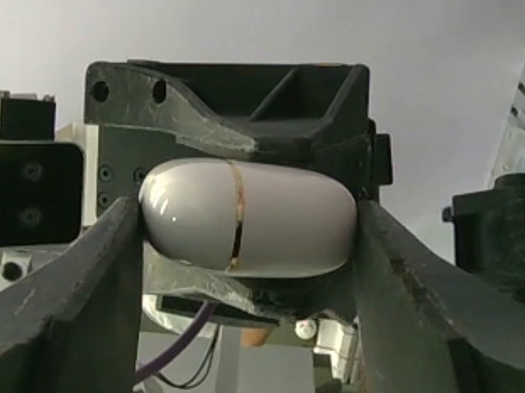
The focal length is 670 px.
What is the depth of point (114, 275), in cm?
10.3
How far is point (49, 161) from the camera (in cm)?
26.1
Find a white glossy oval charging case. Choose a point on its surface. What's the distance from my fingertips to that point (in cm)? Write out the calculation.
Where the fingertips would meet: pixel (252, 210), depth ≈ 14.9 cm
White glossy oval charging case: pixel (248, 219), depth ≈ 13.0 cm
Forward = object depth − fingertip depth = 13.0 − 14.9 = -1.9 cm
Right of the fingertips ≈ -0.1 cm
Down from the fingertips ≈ -0.1 cm
Total distance = √(forward² + right² + down²) = √((-1.9)² + (-0.1)² + (-0.1)²) = 1.9 cm
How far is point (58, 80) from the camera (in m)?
0.751
